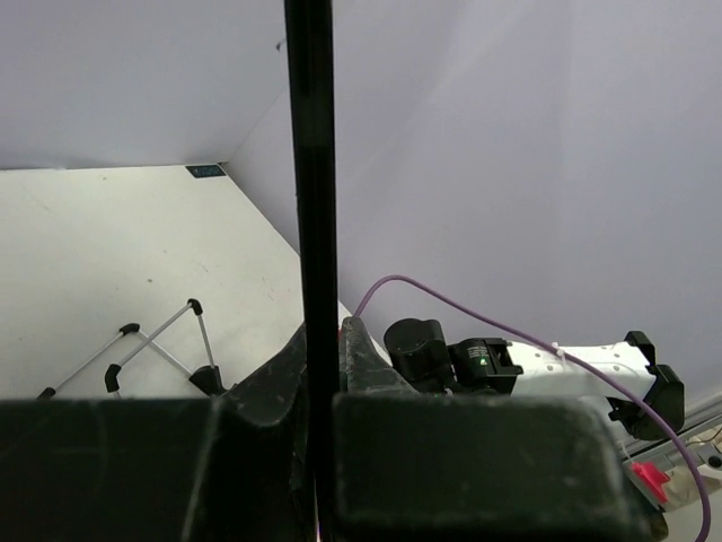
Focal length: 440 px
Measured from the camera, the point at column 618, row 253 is 82 cm away.
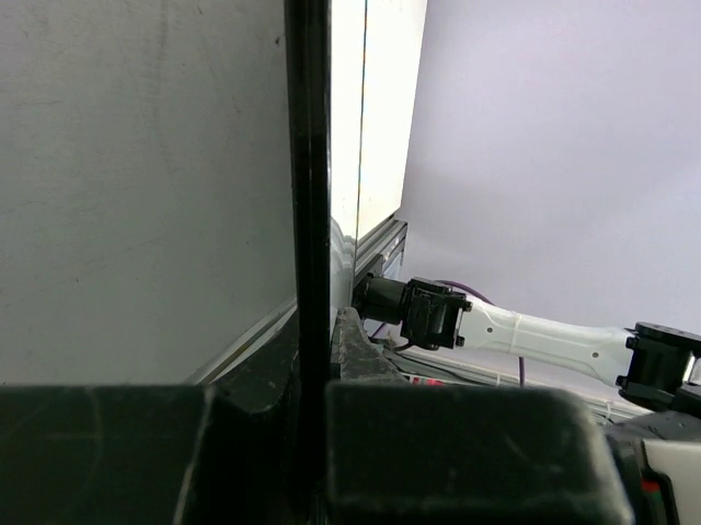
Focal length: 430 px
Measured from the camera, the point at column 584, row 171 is 73 cm away.
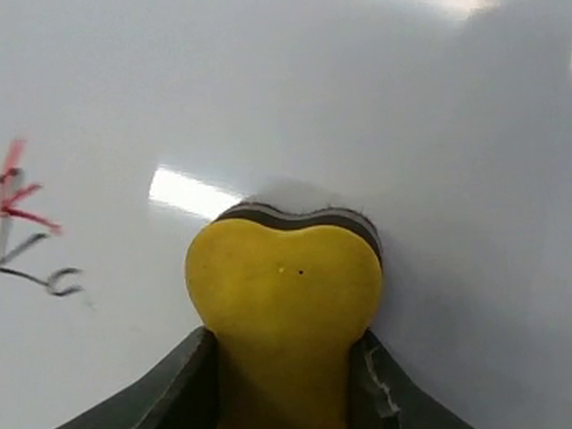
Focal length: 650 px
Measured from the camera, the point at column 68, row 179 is 17 cm away.
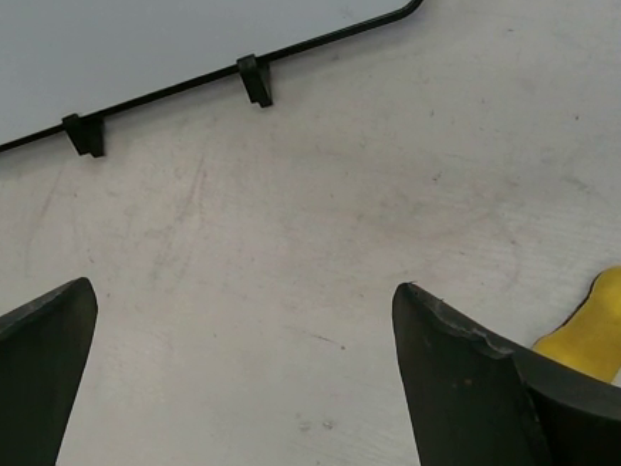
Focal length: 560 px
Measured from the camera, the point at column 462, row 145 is 36 cm away.
